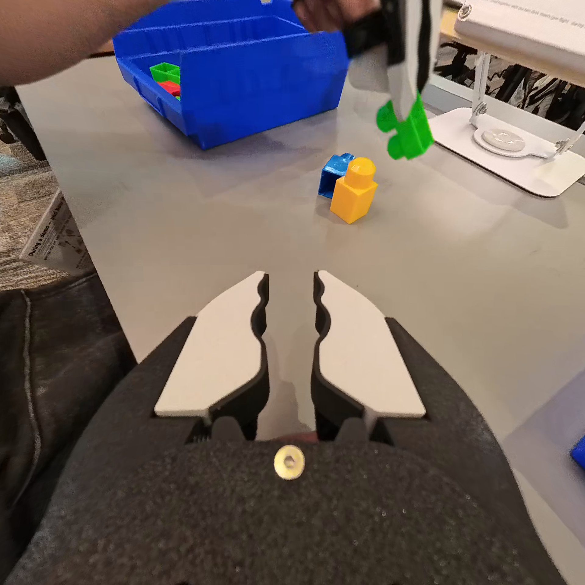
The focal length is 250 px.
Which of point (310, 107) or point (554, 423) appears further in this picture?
point (310, 107)

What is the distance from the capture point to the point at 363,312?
9.6cm

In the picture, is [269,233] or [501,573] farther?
[269,233]

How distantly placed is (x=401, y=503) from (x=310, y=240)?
23.3 cm

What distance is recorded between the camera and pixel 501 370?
0.19 metres

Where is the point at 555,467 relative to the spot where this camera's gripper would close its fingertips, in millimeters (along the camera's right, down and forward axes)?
(171, 123, 16)

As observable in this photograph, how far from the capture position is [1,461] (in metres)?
0.17

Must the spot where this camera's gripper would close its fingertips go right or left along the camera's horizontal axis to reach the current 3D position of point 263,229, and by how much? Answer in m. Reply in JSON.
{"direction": "left", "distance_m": 0.030}

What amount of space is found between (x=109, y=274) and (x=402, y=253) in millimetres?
280

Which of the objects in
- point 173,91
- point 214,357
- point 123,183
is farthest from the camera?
point 173,91

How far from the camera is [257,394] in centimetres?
7.1

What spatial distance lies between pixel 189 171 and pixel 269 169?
0.10 m

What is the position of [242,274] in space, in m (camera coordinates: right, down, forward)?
(-0.046, -0.017, 0.228)

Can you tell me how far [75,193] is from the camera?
269 mm

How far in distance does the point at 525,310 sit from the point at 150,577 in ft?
0.99

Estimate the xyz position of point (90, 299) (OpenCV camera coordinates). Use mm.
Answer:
(-241, 9, 292)

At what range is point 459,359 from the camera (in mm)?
196

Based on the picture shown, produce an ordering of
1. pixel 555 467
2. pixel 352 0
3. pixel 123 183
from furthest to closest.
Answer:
pixel 123 183 > pixel 352 0 > pixel 555 467

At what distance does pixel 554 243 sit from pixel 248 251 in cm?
34.2

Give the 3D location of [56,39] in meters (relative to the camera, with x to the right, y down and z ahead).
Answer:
(-0.206, -0.222, 0.215)

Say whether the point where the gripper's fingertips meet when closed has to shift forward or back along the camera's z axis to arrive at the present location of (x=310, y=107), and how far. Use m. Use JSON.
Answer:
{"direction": "forward", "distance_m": 0.249}

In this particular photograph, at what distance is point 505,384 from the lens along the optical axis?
187 millimetres

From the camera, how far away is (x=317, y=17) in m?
0.22

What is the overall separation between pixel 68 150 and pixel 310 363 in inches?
15.74

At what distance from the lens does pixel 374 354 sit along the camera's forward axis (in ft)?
0.26

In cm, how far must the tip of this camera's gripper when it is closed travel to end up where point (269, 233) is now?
12.9

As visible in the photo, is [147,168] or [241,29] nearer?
[147,168]
